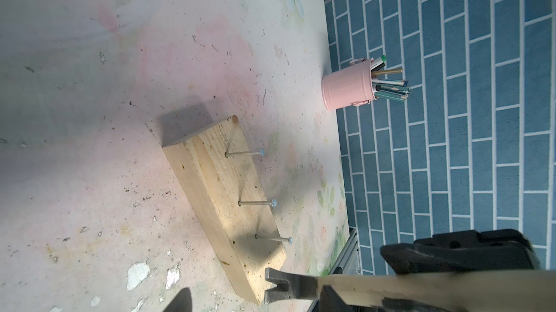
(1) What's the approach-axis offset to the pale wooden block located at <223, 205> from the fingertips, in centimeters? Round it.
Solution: About 11 centimeters
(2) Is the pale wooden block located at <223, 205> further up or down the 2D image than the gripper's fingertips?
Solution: Up
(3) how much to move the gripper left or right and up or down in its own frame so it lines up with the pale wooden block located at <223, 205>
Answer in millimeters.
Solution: 33 millimeters to the left, then 34 millimeters down
